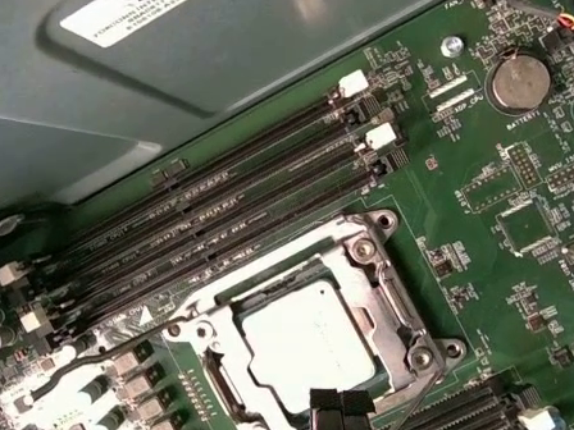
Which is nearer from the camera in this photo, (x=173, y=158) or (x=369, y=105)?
(x=369, y=105)

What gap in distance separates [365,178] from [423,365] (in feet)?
0.239

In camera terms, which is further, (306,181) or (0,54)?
(306,181)

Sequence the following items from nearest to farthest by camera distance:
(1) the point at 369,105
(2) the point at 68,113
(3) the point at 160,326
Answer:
(2) the point at 68,113 < (1) the point at 369,105 < (3) the point at 160,326

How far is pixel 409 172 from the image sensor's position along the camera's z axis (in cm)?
19.0

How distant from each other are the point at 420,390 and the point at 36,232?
0.164 m

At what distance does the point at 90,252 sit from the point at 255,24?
127 millimetres

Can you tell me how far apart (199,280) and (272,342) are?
0.038m

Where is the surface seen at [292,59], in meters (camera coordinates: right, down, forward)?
(0.002, -0.053, 0.170)

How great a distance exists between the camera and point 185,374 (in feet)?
0.680

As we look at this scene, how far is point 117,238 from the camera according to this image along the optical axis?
20.6cm

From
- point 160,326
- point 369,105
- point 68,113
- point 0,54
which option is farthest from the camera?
point 160,326

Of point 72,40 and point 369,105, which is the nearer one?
point 72,40

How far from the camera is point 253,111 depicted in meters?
0.194

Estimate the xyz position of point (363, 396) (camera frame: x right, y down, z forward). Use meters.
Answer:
(0.021, 0.050, 0.142)

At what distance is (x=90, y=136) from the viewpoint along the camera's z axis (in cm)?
15.3

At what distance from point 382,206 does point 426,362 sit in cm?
6.1

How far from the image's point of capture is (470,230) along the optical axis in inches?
7.44

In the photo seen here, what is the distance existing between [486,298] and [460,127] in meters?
0.066

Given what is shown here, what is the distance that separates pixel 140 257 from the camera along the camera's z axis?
8.05 inches

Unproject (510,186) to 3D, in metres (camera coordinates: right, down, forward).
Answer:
(0.084, -0.011, 0.186)

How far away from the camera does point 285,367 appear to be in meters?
0.194

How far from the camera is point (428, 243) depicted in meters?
0.191
